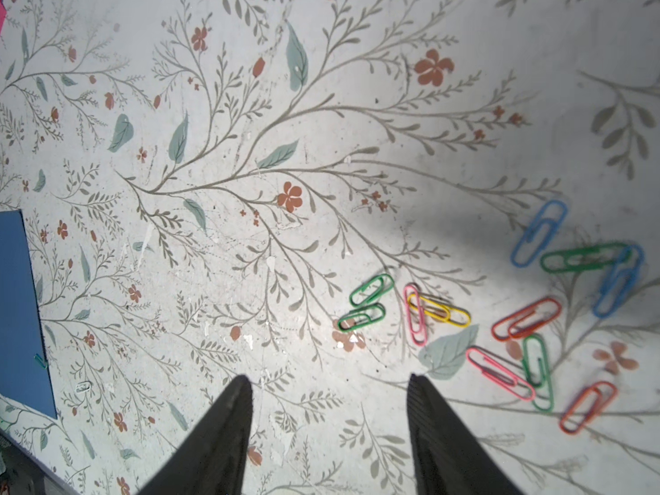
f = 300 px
**Question:** Is the direct distance between the green clip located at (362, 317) and the gripper's fingertips at most 10 cm?
**Answer:** Yes.

**Question:** Picture the camera frozen in place: which way must the green paperclip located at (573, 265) move to reach the horizontal centre of the image?
**Answer:** Left.

**Question:** To avoid the green paperclip, does the gripper need to move down or up in the image?
**Answer:** Down.

**Question:** Will moving the gripper forward by 2 cm overshoot the green paperclip at the fingertips?
**Answer:** No.

